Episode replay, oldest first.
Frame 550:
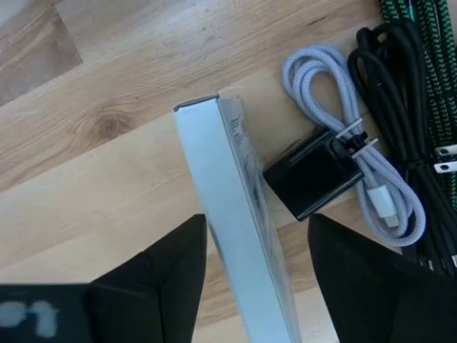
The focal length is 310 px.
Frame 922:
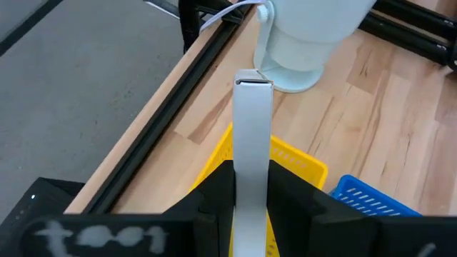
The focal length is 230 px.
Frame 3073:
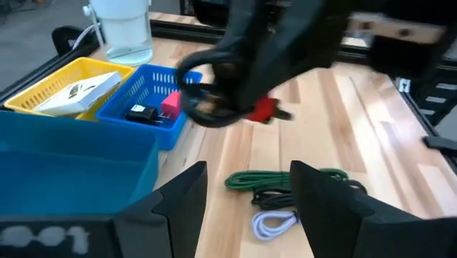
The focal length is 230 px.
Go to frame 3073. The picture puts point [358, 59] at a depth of sixty-one centimetres.
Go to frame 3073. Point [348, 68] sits fifty-nine centimetres from the camera.
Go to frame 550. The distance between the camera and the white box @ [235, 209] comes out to nine centimetres.
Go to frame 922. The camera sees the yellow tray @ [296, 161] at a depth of twenty-five centimetres.
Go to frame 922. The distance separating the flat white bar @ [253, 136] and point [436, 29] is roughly forty-five centimetres.
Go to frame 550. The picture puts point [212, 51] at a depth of seventeen centimetres.
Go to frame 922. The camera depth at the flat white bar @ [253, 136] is nine centimetres.
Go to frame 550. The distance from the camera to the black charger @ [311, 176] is fifteen centimetres.
